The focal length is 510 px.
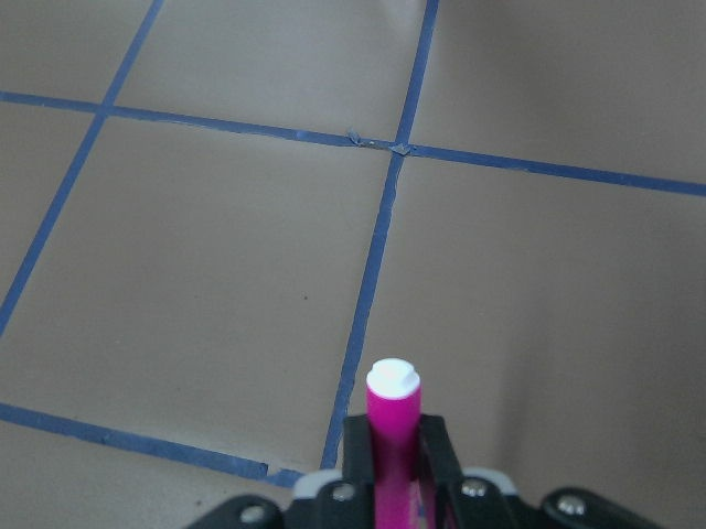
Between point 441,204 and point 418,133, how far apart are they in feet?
0.209

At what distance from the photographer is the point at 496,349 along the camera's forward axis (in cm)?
32.3

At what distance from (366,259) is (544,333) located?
0.125 m

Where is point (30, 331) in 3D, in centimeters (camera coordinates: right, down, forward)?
(-22.3, 4.6, 35.1)

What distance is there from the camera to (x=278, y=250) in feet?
1.185

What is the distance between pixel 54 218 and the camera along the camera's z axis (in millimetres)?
385

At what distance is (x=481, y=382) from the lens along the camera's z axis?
12.43 inches

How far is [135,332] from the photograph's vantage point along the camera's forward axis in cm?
34.5

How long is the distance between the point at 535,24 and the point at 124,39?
14.05 inches

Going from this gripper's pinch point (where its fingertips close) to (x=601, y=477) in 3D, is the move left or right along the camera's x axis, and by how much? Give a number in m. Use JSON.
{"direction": "right", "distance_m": 0.128}

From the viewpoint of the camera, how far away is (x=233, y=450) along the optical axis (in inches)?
12.23

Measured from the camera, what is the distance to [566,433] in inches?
11.85

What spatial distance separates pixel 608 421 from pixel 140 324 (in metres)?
0.302

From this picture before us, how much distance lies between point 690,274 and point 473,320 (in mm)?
145

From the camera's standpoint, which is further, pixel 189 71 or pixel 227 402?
pixel 189 71

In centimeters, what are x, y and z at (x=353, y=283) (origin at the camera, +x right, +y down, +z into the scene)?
(-0.1, 1.3, 34.7)

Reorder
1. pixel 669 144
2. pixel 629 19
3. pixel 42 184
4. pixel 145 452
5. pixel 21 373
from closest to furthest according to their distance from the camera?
pixel 145 452
pixel 21 373
pixel 669 144
pixel 42 184
pixel 629 19

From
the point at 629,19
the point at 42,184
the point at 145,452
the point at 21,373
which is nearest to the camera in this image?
the point at 145,452

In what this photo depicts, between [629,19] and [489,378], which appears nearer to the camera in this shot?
[489,378]

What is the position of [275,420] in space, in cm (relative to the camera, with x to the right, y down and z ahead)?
(-4.9, 9.6, 31.6)

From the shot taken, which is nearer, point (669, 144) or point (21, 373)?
point (21, 373)

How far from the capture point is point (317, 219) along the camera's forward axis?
0.369 meters

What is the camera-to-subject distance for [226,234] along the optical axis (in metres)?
0.369

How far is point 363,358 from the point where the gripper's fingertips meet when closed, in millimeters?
167

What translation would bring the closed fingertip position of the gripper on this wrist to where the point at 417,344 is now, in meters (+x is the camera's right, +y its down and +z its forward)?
(0.028, -0.007, 0.168)

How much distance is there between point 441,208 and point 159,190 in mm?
212

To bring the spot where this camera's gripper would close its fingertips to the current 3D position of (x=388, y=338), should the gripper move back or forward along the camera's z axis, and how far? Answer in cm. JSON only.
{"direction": "forward", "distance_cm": 17.1}
